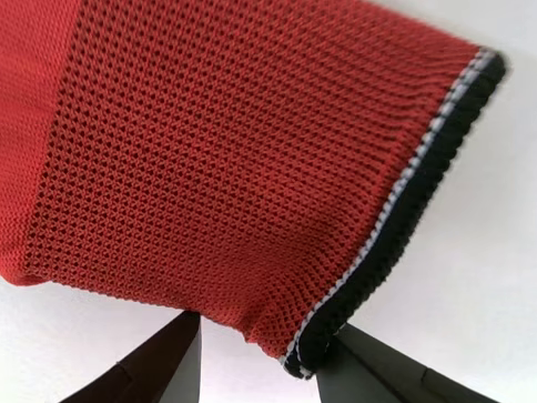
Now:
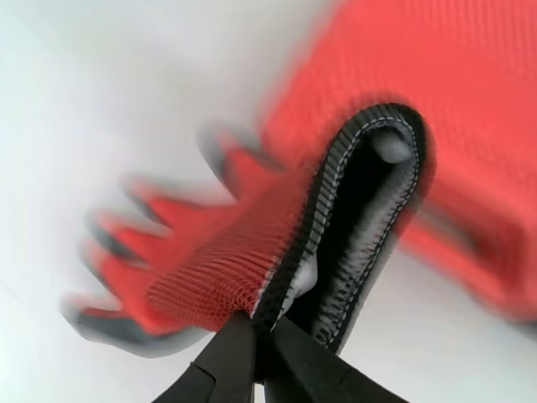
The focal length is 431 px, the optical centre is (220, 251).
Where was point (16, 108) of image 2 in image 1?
out of view
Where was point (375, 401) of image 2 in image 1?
on the gripper
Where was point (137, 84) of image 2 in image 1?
out of view
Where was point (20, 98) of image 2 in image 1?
out of view
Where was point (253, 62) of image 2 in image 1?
out of view
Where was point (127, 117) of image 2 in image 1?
out of view
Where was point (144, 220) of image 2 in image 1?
out of view
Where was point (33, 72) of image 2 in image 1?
out of view
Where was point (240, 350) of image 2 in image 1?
on the gripper
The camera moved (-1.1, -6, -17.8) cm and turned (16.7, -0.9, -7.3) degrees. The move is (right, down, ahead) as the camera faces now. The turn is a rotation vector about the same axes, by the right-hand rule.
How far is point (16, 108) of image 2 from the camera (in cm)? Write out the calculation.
Match in image 1: out of view, so can't triangulate
Estimated depth ≈ 29.4 cm
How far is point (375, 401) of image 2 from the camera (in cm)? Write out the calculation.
Match in image 1: it moves with the camera, so can't triangulate
Estimated depth ≈ 6.2 cm
